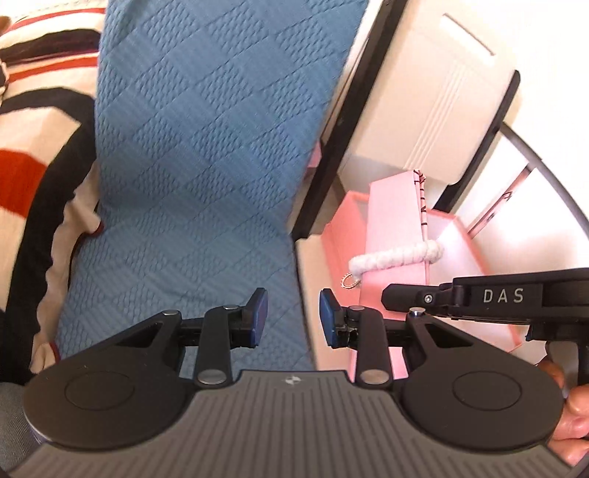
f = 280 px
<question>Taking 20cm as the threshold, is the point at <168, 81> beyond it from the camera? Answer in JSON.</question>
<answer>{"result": true}</answer>
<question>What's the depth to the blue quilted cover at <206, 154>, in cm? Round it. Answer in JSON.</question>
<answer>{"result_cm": 40}</answer>
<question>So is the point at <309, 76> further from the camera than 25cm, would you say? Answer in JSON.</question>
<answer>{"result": true}</answer>
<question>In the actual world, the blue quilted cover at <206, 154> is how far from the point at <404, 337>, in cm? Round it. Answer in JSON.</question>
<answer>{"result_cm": 39}</answer>
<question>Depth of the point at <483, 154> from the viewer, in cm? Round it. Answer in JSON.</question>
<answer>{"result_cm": 51}</answer>
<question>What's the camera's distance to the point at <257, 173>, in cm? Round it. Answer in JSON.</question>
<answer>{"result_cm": 44}</answer>
